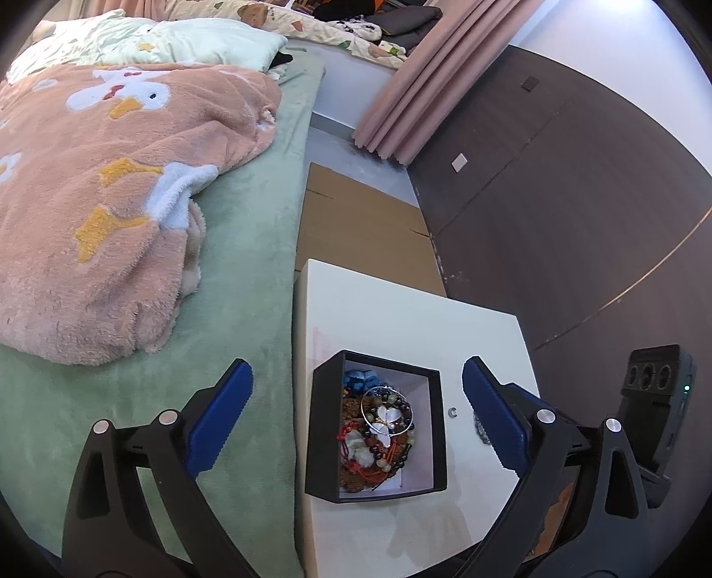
Say the depth of the white table at [400, 311]. No need to be exact. It may not be in the frame, in which case answer "None". Approximately 0.35 metres
Where in the image do you see a black jewelry box, and how far from the camera (in m)? It may not be in the frame, in which case answer "None". [378, 427], 0.22 metres
Give a pixel on a green bed, and its distance along the optical axis in m. It may not be in the frame, in which case answer "None". [249, 276], 0.27 metres
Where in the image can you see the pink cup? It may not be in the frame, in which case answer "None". None
Distance of the spot at pixel [260, 423] from camera < 0.3 metres? (Y/N) Y
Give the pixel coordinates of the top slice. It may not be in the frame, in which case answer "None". None
